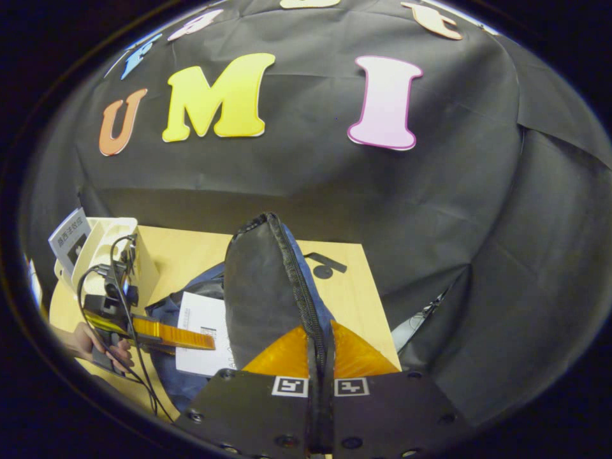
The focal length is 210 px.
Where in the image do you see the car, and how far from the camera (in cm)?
I don't see the car anywhere in the frame.
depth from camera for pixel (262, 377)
That's 6.3 cm.
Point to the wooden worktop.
(355, 287)
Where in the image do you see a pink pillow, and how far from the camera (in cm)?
I don't see the pink pillow anywhere in the frame.
